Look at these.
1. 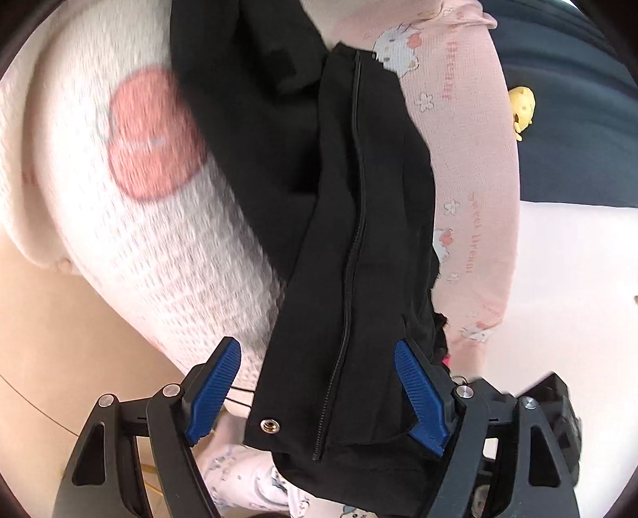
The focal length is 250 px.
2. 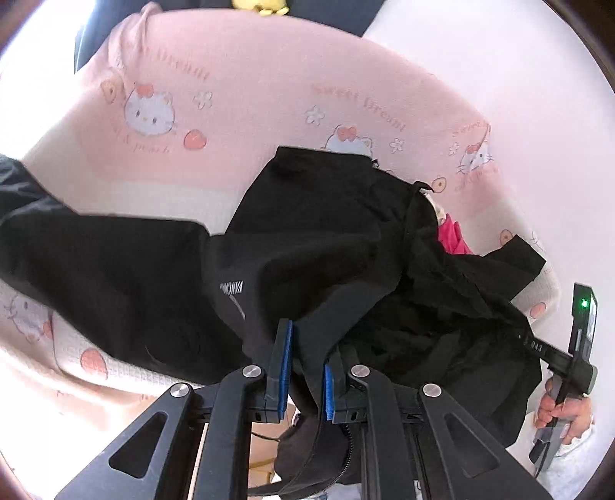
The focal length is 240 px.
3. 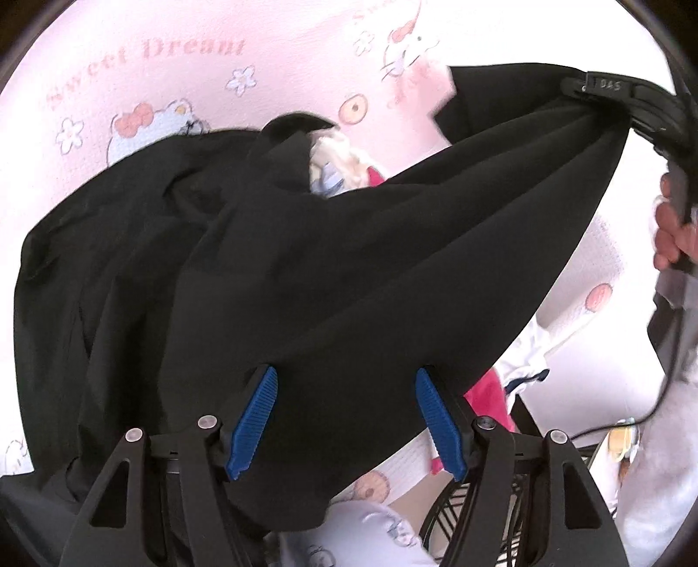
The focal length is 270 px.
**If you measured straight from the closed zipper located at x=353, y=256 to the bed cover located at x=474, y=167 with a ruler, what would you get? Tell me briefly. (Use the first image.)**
Straight line: 61.1 cm.

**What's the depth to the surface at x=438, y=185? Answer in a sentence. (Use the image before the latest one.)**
The surface at x=438, y=185 sits about 77.6 cm away.

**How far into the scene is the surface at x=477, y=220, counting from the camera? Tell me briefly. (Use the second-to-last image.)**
Looks like 70.9 cm.

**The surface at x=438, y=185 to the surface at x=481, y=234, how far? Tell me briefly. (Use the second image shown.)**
Looks like 25.1 cm.

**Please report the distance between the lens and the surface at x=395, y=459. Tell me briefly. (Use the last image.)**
Close to 22.6 cm.

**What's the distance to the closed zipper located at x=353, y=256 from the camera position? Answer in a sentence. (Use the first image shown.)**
I'd estimate 12.4 cm.

